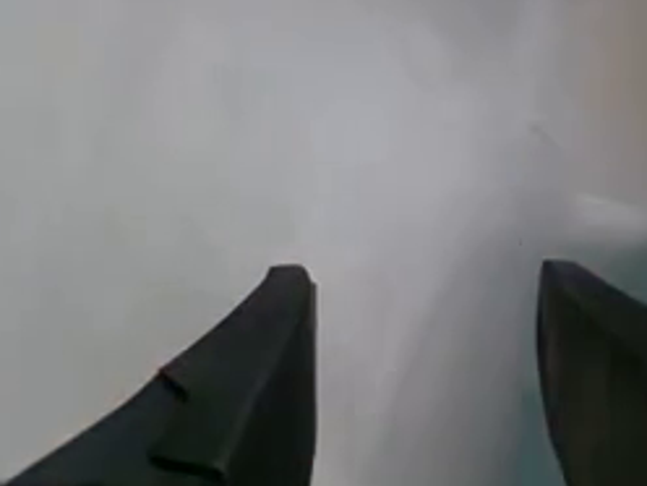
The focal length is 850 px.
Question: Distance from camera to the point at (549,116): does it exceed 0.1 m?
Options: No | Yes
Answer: Yes

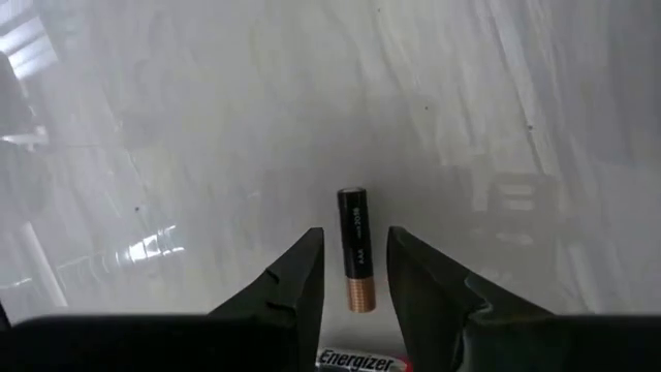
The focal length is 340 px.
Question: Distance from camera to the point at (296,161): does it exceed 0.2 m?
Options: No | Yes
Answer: No

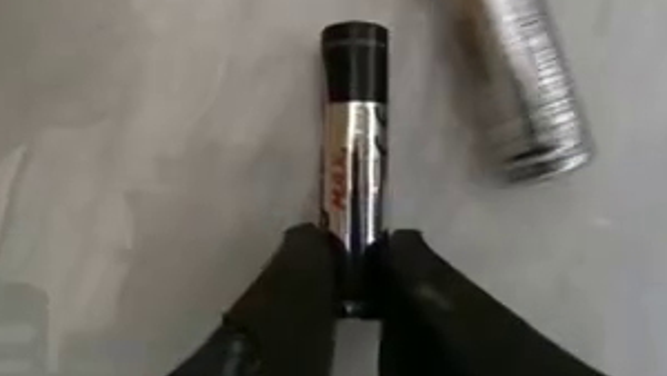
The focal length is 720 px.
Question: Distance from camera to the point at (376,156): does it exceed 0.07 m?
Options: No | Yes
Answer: Yes

